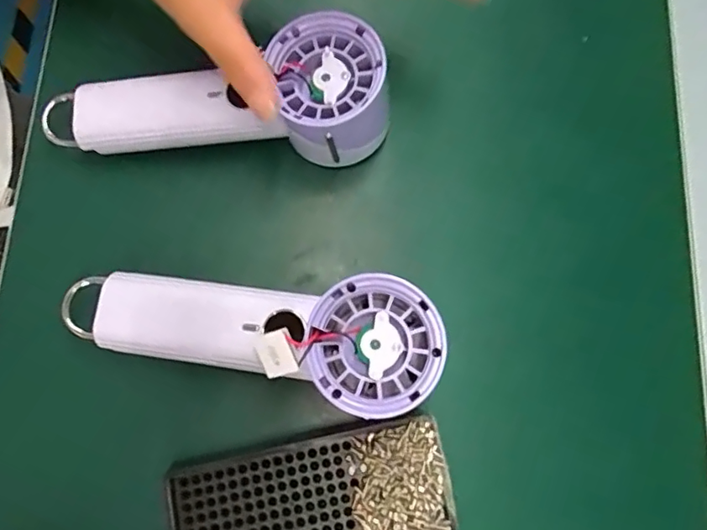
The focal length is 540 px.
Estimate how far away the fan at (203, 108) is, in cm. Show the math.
Opposite edges: (44, 106), (387, 126)
True size ≈ 19.5 cm
Size in the image = √((387 - 44)² + (126 - 106)²) = 344 px
Depth = focal length × true size / size in the image = 540 × 19.5 / 344 = 30.6 cm
